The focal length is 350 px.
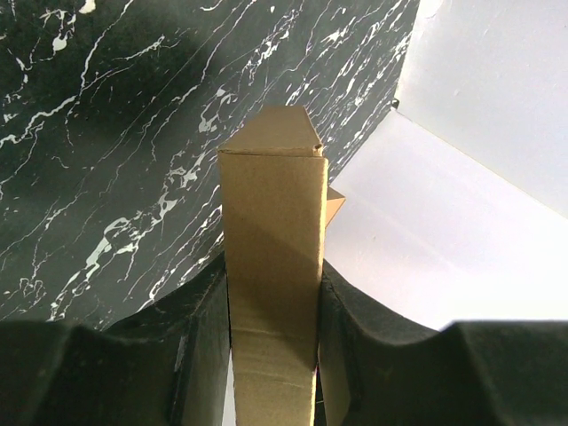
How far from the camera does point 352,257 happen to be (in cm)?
81.3

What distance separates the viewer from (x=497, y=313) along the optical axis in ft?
2.48

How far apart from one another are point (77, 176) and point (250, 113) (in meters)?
0.17

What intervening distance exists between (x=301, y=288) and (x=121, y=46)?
0.16m

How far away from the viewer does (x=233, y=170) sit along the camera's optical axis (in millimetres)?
100

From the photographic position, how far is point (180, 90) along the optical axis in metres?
0.24

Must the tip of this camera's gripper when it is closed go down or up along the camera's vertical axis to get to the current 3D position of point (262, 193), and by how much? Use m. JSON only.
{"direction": "up", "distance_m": 0.025}

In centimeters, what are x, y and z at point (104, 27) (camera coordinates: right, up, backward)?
(-8.6, 9.3, -17.1)

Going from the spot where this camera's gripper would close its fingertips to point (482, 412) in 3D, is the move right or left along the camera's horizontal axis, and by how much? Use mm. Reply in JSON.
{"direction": "right", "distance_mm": 23}

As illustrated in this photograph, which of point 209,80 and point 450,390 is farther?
point 209,80

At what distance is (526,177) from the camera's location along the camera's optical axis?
0.76 m

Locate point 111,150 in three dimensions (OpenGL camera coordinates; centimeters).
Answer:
(-10.7, 4.2, -22.4)

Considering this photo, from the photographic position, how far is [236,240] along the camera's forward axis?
0.359ft

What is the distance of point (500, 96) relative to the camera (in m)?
0.62

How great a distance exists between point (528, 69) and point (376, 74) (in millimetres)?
233

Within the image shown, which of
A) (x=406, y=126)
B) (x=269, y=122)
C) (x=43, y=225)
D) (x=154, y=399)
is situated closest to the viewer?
(x=154, y=399)

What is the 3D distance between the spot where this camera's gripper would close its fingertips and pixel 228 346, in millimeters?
39

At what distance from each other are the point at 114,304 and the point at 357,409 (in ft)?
1.10

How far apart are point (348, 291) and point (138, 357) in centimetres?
6.3

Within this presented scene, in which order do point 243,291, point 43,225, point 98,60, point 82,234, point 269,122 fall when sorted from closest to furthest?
1. point 243,291
2. point 269,122
3. point 98,60
4. point 43,225
5. point 82,234

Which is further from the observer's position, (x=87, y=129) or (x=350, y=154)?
(x=350, y=154)

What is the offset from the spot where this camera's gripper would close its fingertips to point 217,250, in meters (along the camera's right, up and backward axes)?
(-0.083, -0.031, -0.344)

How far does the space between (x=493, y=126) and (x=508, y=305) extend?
1.275ft

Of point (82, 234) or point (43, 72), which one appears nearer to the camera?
point (43, 72)

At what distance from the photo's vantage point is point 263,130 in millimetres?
129

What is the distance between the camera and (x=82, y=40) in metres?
0.17

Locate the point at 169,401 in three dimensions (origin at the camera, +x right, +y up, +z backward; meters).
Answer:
(-0.021, -0.036, -0.067)
